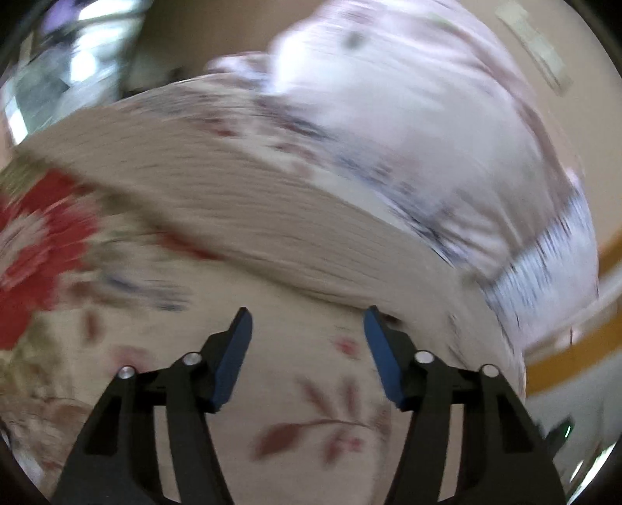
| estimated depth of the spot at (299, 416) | 124 millimeters. |
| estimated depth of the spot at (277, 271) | 163 millimeters. |
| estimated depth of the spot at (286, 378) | 133 millimeters. |
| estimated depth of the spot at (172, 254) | 130 millimeters. |
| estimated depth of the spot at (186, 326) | 115 millimeters. |
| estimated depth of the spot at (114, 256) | 106 millimeters. |
